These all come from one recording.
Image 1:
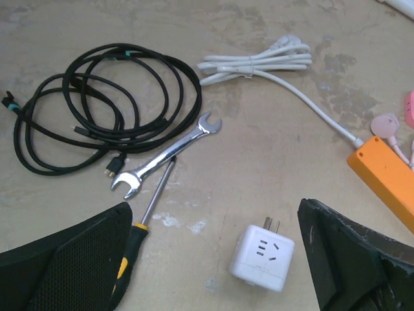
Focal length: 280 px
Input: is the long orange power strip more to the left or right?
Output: Right
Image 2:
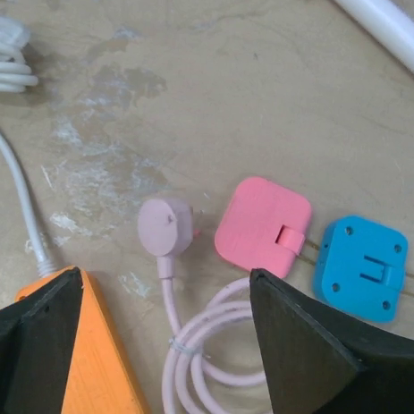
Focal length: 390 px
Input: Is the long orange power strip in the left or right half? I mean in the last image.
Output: Left
